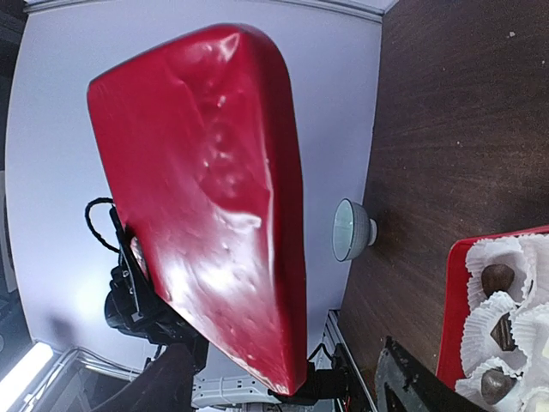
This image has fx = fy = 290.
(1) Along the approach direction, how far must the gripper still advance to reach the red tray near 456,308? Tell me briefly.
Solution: 9.2 cm or so.
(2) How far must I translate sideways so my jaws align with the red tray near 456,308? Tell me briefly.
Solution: Something like 15.2 cm to the right.
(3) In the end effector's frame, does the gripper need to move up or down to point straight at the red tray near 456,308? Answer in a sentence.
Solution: It's down.
